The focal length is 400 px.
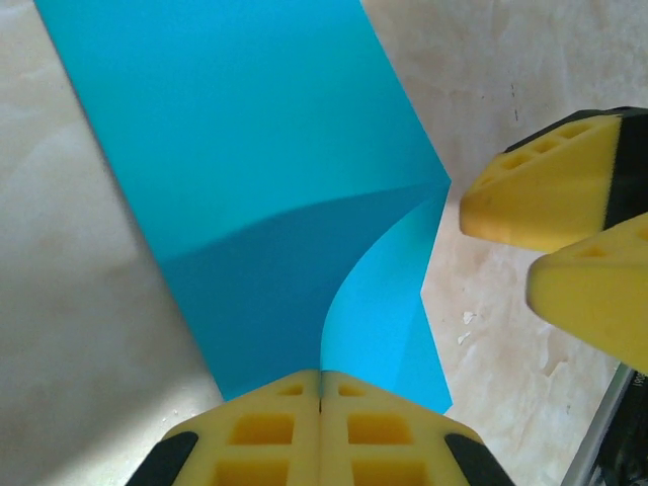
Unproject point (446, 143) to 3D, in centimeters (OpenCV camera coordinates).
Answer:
(6.1, -4.9, 18.8)

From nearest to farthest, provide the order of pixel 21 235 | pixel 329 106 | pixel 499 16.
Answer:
pixel 21 235, pixel 329 106, pixel 499 16

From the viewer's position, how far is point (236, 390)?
0.121 meters

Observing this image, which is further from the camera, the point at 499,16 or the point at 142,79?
the point at 499,16

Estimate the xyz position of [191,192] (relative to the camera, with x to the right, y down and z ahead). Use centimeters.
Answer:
(-3.6, -1.5, 11.5)

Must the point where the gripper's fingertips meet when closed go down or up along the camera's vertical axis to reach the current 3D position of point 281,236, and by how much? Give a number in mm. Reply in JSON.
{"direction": "up", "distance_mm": 37}

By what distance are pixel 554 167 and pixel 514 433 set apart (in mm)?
152

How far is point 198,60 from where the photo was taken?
117 millimetres

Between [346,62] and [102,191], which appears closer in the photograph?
[102,191]

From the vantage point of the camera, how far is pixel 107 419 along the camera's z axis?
0.338 feet

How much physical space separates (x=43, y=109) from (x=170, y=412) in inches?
3.39

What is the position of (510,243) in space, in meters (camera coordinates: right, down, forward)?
(0.076, -0.001, 0.155)

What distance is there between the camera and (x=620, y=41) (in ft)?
1.069

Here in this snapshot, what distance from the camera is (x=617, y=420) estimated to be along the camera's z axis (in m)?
0.295

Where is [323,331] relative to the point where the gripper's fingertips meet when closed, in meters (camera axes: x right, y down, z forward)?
(0.001, -0.006, 0.039)

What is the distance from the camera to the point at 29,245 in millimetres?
94

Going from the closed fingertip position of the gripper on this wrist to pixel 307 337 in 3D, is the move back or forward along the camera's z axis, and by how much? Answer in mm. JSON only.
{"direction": "forward", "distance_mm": 36}

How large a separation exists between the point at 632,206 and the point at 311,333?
13.0cm

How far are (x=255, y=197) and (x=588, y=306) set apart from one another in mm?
93

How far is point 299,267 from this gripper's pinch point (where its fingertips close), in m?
0.046

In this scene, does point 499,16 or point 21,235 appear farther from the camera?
point 499,16

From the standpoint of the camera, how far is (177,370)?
0.373ft

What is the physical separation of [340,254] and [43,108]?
3.65 inches

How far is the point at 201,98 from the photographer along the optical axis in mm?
117

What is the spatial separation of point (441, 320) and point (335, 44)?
0.125m

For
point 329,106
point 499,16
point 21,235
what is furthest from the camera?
point 499,16

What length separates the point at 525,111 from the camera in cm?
23.3
